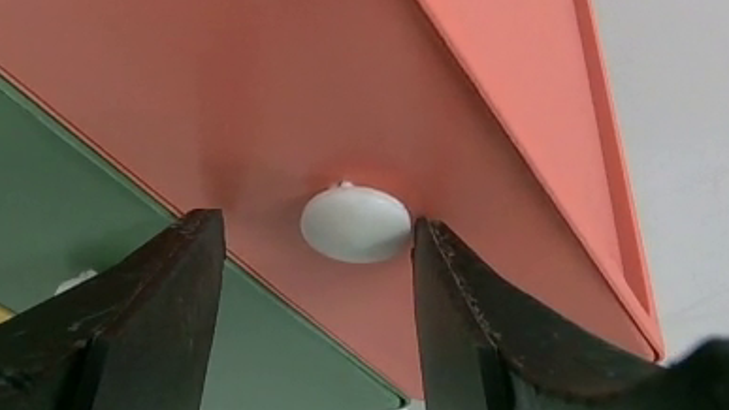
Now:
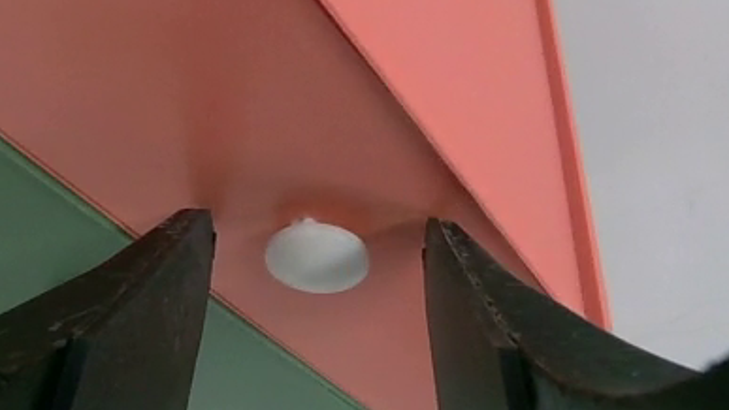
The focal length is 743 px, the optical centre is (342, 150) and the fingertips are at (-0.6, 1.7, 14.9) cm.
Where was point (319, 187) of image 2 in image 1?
[357, 150]
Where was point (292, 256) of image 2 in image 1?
[329, 222]
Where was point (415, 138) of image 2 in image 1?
[464, 93]
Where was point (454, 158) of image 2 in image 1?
[506, 115]
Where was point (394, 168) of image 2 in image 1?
[439, 128]
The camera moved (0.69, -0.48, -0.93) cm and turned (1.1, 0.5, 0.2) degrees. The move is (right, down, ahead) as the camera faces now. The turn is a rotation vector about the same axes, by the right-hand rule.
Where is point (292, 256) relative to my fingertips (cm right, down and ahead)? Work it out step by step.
Match in image 1: (329, 222)
Lens distortion: small
Corrected for the turn = (329, 222) rotated by (-1.1, -0.5, -0.2) degrees = (323, 236)
Disparity in x = 323 - 292 = 31 px
Pixels from centre = 323 - 342 = -19 px
Depth = (focal length * move right - pixels from centre * move ahead) / disparity = (743 * 0.69 - (-19) * (-0.93)) / 31 = (512.67 - 17.67) / 31 = 495 / 31 = 16.0 cm
Right of the camera = (x - centre x) * depth / focal length = (292 - 342) * 16.0 / 743 = -1.1 cm
Down from the camera = (y - centre y) * depth / focal length = (256 - 150) * 16.0 / 743 = 2.3 cm
Offset = (right, down, depth) - fingertips = (-1.1, 2.3, 16.0) - (-0.6, 1.7, 14.9) = (-0.5, 0.6, 1.1) cm
Between the fingers? maybe
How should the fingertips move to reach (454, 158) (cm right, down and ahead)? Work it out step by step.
Match in image 1: (506, 115)
Lens distortion: small
Corrected for the turn = (506, 115) rotated by (-1.1, -0.5, -0.2) degrees = (499, 129)
Disparity in x = 499 - 454 = 45 px
Pixels from centre = 499 - 342 = 157 px
Depth = (focal length * move right - pixels from centre * move ahead) / disparity = (743 * 0.69 - 157 * (-0.93)) / 45 = (512.67 - (-146.01)) / 45 = 658.68 / 45 = 14.6 cm
Right of the camera = (x - centre x) * depth / focal length = (454 - 342) * 14.6 / 743 = 2.2 cm
Down from the camera = (y - centre y) * depth / focal length = (158 - 150) * 14.6 / 743 = 0.2 cm
Offset = (right, down, depth) - fingertips = (2.2, 0.2, 14.6) - (-0.6, 1.7, 14.9) = (2.8, -1.5, -0.3) cm
Between the fingers? maybe
